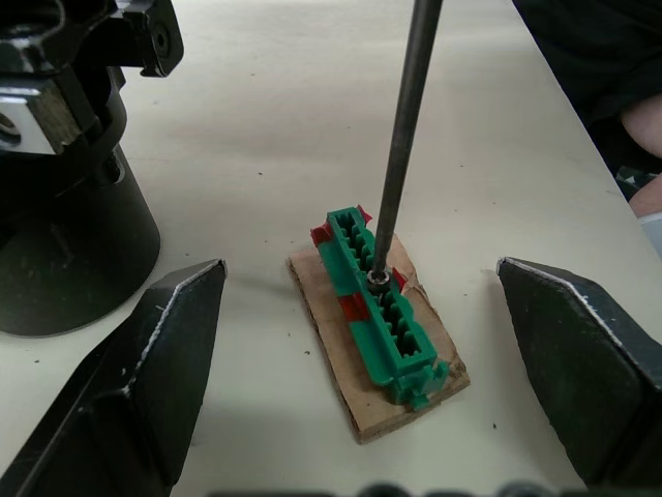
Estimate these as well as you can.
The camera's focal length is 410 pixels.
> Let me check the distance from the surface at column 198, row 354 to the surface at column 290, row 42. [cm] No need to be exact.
18 cm.
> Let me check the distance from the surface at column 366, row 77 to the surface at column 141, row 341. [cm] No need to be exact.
16 cm.
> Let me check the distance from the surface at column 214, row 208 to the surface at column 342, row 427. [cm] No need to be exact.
8 cm.
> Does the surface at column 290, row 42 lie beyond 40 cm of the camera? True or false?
False.
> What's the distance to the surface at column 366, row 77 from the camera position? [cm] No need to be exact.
18 cm.
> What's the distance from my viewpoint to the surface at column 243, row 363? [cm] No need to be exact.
9 cm.
